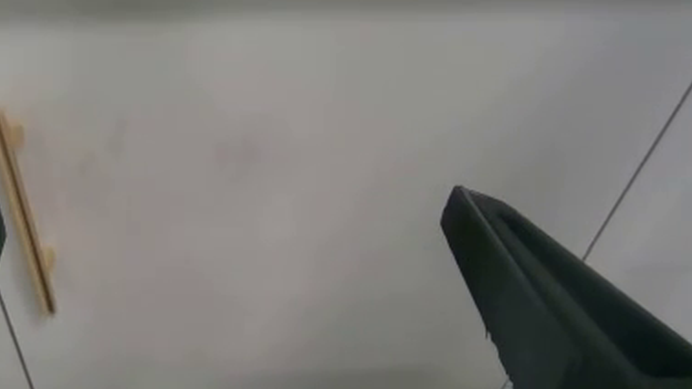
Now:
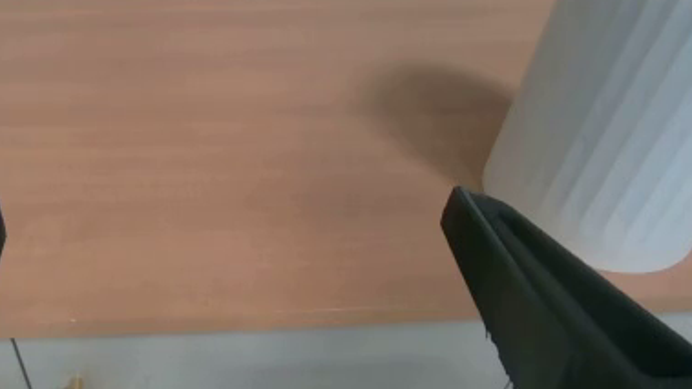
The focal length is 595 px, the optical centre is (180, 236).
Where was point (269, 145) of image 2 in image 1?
out of view
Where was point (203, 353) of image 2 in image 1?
[205, 12]
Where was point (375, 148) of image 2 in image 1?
out of view
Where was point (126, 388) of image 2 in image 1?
[87, 107]
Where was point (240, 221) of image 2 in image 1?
out of view
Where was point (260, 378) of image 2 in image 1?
[292, 97]
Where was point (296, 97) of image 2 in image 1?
out of view
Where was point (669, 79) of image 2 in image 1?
out of view
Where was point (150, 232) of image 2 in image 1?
out of view
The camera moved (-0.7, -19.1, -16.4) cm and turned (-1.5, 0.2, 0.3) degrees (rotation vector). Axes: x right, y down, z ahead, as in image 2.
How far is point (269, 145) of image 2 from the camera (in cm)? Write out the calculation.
Same point in image 1: out of view, so can't triangulate
Estimated depth ≈ 55.1 cm
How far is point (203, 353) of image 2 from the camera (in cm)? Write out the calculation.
Same point in image 1: (205, 12)
Lens distortion: small
Without the rotation = (205, 12) rotated by (1.5, -0.2, -0.3) degrees = (202, -6)
Parallax in y = -6 − 353 = -359 px
Pixels from centre = -6 − 236 = -242 px
Depth = (focal length × move down − pixels from centre × move ahead) ÷ parallax = (595 × (-19.1) − (-242) × (-16.4)) ÷ (-359) = (-11364.5 − 3968.8) ÷ (-359) = -15333.3 ÷ (-359) = 42.7 cm
